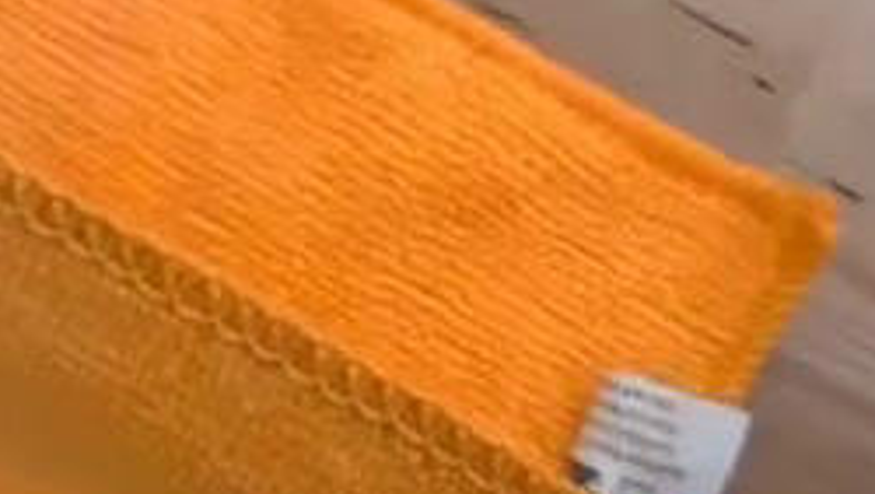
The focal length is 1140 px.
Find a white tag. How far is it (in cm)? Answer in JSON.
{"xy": [663, 439], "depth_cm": 16.2}
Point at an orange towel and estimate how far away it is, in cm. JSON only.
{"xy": [54, 275], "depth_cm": 15.9}
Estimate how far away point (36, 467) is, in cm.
15.9
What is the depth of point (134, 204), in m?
0.160
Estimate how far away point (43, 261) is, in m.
0.159
